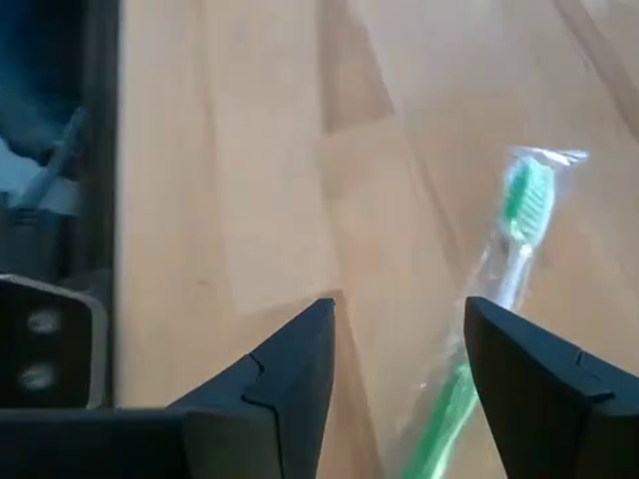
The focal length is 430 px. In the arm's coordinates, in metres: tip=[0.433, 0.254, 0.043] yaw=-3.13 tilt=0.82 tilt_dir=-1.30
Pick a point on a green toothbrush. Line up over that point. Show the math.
Green toothbrush: pixel (517, 228)
Where the gripper would land: (430, 342)
Error right in the image ≈ 0.033 m
Error up in the image ≈ 0.038 m
Image right, in the arm's axes = (cos(yaw), sin(yaw)) = (cos(-3.13), sin(-3.13)) = (-1.000, -0.012)
Image up, in the arm's axes = (-sin(yaw), cos(yaw)) = (0.012, -1.000)
Move = error right * image right + error up * image up = 0.033 * (-1.000, -0.012) + 0.038 * (0.012, -1.000) = (-0.033, -0.038) m
Target = tip + move = (0.433, 0.254) + (-0.033, -0.038) = (0.400, 0.216) m
Length of the move = sqrt((-0.033)^2 + (-0.038)^2) = 0.050 m
Lined up already (within 0.02 m)? 0.050 >= 0.02, so no
